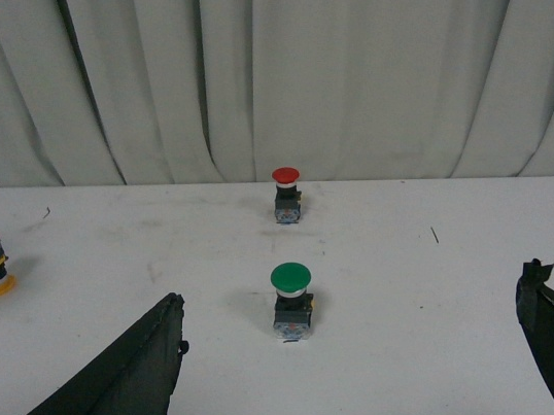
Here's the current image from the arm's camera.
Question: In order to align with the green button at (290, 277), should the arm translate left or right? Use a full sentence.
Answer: To line up with the green button at (290, 277), the gripper must shift left.

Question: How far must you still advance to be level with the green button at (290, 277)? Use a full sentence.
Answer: The green button at (290, 277) lies ahead of the gripper tips, along the gripper axis, by 8.6 in.

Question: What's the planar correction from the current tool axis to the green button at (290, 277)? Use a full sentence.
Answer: The in-plane displacement from the gripper axis to the green button at (290, 277) amounts to 0.7 in left and 7.1 in down.

